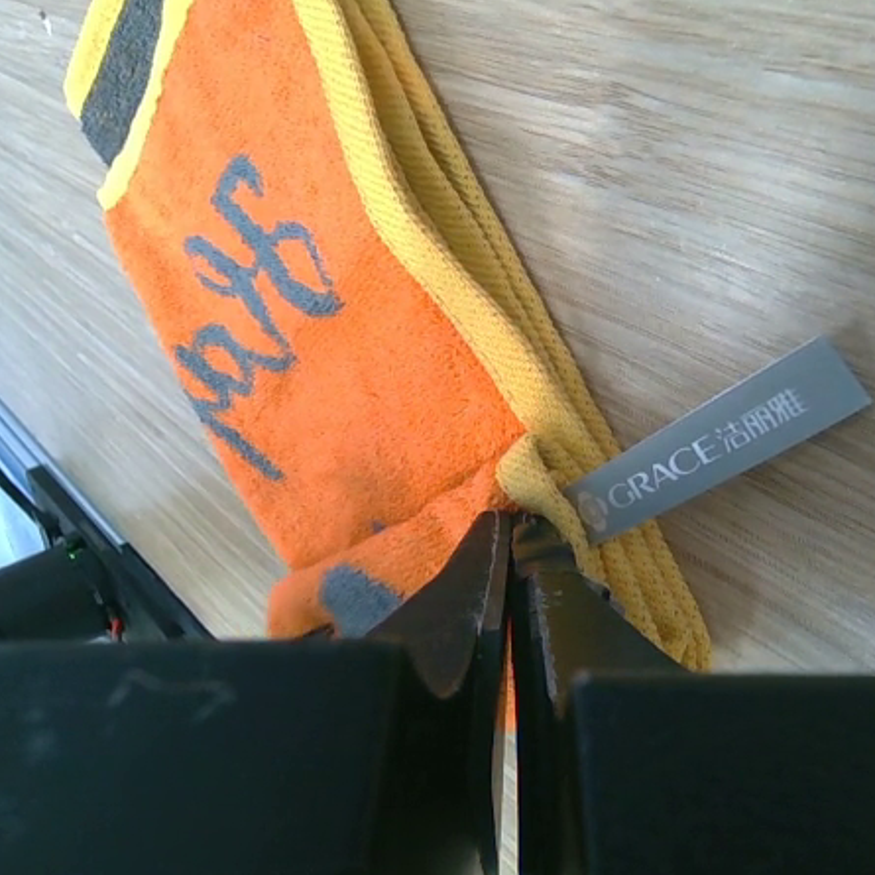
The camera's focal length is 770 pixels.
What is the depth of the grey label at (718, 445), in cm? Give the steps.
Actual span ≈ 1.2 cm
Edge pixels: (697, 407), (735, 476)
Span in pixels = √((735 - 697)² + (476 - 407)²) = 79 px
Depth = focal length × actual span / span in pixels = 770 × 1.2 / 79 = 11.7 cm
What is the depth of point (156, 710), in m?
0.033
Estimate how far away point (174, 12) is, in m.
0.177
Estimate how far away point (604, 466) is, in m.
0.129
